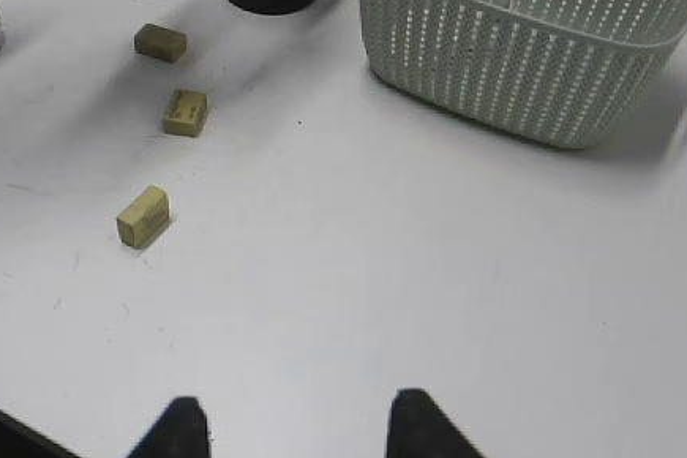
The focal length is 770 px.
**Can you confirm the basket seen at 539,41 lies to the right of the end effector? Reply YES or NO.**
YES

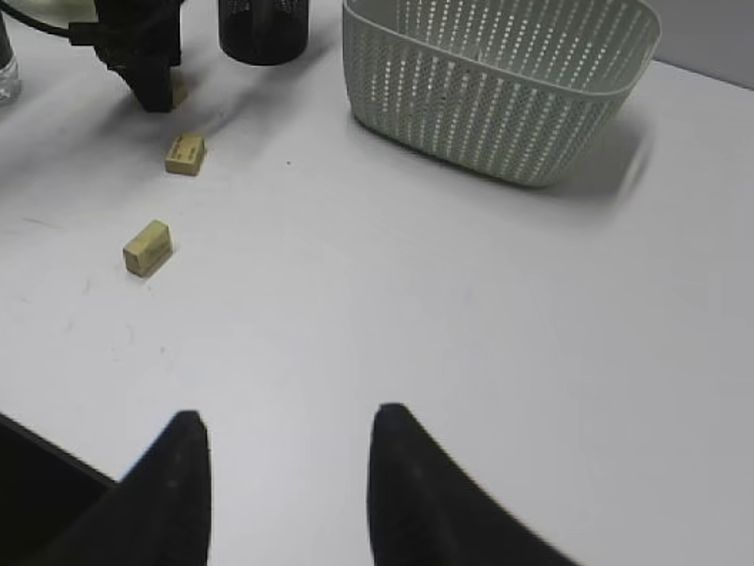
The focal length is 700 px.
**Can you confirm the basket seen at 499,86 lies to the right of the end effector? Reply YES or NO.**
YES

